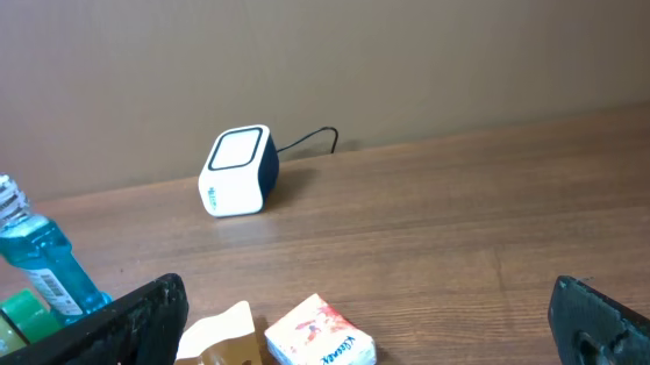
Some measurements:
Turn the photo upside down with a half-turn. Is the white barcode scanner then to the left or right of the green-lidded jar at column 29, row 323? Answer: left
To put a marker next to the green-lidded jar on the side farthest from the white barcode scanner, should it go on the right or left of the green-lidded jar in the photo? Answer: left
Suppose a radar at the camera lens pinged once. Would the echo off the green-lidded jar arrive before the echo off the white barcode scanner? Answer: yes
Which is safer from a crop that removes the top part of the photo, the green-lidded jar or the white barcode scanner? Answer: the green-lidded jar
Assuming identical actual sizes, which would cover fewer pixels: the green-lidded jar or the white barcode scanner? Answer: the white barcode scanner
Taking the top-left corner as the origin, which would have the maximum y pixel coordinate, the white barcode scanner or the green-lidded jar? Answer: the green-lidded jar
